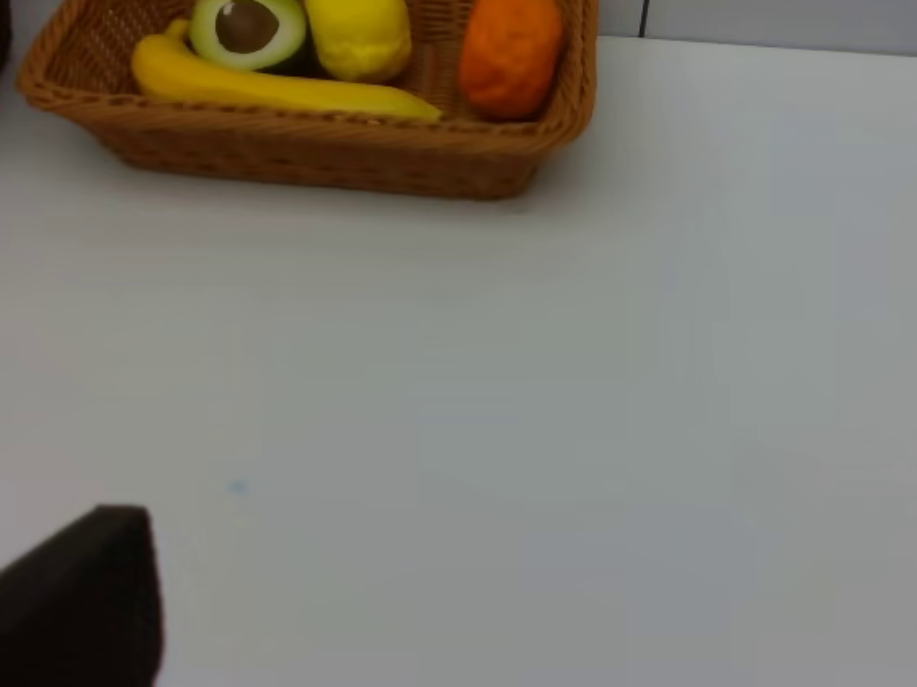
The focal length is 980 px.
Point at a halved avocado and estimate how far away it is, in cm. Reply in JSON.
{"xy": [248, 26], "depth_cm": 55.8}
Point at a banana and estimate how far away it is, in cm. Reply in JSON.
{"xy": [168, 70], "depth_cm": 54.2}
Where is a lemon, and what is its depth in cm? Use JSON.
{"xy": [353, 2], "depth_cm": 55.1}
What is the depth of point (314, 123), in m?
0.490
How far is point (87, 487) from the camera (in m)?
0.423
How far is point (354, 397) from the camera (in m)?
0.462
